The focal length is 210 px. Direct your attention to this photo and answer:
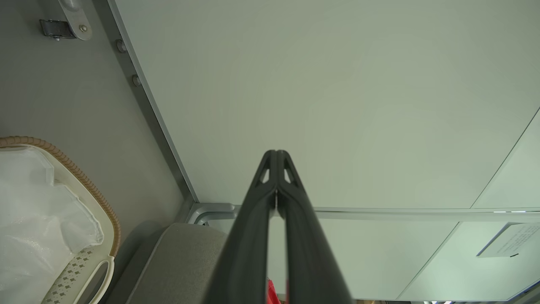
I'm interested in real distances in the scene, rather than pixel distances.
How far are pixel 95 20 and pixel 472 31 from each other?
0.905 m

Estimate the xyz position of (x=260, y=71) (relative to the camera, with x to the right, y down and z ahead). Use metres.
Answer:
(-0.032, -0.195, 0.553)

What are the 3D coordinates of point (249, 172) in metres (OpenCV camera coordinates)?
(-0.085, 0.108, 0.792)

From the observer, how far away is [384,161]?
68.7 centimetres

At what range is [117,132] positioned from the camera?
585mm

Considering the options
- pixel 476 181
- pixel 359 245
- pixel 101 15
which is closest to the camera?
pixel 101 15

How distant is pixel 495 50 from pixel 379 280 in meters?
1.311

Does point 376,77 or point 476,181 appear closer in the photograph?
point 376,77

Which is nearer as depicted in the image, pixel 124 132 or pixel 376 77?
pixel 376 77

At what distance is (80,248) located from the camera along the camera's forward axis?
1.271 feet

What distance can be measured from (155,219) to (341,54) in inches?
32.25

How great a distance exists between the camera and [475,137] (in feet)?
1.923

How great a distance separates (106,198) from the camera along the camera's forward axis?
21.44 inches

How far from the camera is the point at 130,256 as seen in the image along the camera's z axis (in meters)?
0.616

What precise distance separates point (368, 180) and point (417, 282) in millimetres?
1011

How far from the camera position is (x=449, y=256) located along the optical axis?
1.005m

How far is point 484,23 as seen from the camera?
420 millimetres

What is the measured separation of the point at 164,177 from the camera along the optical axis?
2.636 feet

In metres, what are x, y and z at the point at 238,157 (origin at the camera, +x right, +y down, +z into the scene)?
(-0.123, 0.045, 0.746)

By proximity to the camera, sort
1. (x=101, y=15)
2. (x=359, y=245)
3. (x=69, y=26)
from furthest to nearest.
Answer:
(x=359, y=245) > (x=101, y=15) > (x=69, y=26)

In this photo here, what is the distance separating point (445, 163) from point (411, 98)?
0.289 meters

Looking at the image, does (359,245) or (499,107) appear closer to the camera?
(499,107)

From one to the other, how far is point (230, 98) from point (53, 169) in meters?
0.415
